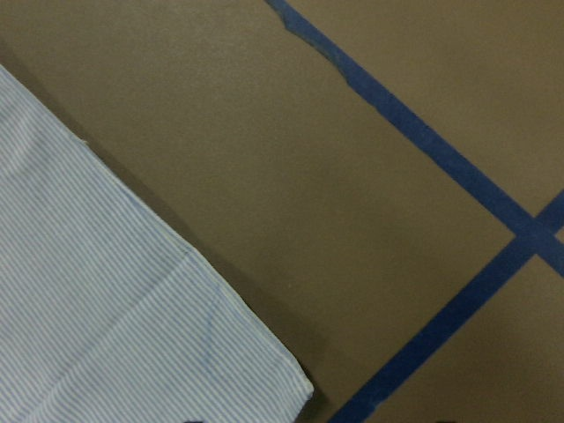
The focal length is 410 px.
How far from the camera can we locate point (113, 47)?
0.687 feet

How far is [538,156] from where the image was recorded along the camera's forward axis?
170mm

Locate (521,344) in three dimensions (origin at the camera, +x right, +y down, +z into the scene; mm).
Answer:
(96, 54, 164)

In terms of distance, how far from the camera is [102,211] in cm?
19.9

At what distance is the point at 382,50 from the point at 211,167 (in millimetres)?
95

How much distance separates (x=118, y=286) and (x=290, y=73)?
129 mm

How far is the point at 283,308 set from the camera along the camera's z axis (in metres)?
0.181

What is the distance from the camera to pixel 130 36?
0.208 meters

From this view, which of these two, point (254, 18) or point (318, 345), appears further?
point (254, 18)

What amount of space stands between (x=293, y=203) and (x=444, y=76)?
0.287 ft

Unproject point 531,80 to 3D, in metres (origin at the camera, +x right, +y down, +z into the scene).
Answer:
(0.106, -0.055, 0.174)

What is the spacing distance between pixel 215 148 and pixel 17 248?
0.113 metres

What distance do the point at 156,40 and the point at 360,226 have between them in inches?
5.43

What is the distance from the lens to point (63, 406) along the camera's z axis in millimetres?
188

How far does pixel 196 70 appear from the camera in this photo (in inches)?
7.89

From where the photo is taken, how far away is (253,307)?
0.602 ft

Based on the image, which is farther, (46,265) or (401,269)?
(46,265)

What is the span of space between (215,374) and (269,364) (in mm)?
24

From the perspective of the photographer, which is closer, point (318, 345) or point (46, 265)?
point (318, 345)

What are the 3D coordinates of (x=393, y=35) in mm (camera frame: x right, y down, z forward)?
(50, -80, 186)

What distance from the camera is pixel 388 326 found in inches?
6.82
